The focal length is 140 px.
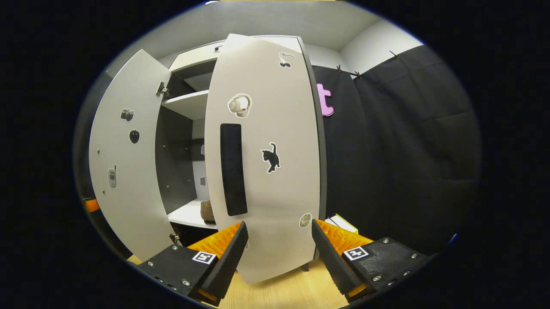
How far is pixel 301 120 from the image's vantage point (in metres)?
0.318

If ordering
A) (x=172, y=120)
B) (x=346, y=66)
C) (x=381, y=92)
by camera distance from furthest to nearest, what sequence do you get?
1. (x=346, y=66)
2. (x=381, y=92)
3. (x=172, y=120)

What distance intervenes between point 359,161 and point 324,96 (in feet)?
1.971

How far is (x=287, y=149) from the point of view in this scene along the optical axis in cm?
30.7

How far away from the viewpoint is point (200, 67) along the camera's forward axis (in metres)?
0.365

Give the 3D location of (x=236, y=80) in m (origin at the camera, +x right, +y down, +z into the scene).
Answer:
(-0.093, -0.207, 0.267)

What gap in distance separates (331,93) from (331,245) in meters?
1.114

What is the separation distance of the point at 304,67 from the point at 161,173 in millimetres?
628

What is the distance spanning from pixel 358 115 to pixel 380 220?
97.7cm

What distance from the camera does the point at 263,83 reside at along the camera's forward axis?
287 mm

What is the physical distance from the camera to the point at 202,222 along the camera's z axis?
0.350m

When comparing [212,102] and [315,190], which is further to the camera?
[315,190]

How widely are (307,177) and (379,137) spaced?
92.2cm

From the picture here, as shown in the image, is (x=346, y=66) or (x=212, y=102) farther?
(x=346, y=66)

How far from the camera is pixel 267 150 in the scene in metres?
0.293

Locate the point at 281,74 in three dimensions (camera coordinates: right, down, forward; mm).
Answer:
(17, -253, 303)

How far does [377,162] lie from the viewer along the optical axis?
0.844m

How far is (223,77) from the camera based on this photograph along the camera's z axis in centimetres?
25.6

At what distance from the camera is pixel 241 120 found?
0.897 feet

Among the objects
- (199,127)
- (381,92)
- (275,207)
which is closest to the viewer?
(275,207)

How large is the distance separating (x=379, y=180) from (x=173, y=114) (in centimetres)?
134.7

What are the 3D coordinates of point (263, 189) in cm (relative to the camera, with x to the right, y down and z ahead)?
(-2.7, 7.7, 29.0)

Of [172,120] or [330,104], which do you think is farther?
[330,104]
